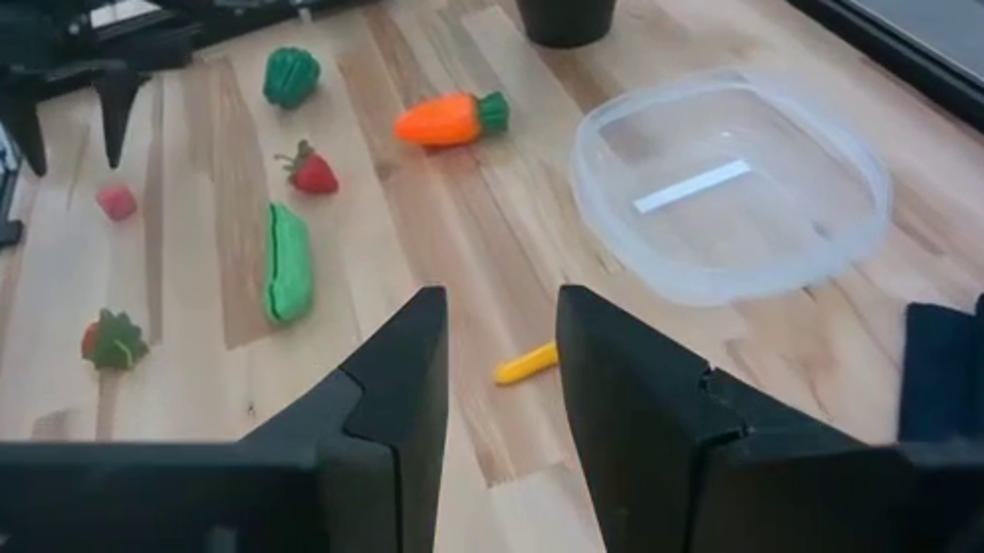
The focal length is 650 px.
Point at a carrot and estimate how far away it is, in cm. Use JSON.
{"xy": [455, 117], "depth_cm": 50.4}
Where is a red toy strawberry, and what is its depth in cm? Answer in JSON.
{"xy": [310, 169], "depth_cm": 50.3}
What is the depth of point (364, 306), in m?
0.437
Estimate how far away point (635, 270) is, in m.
0.385
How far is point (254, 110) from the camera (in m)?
0.612
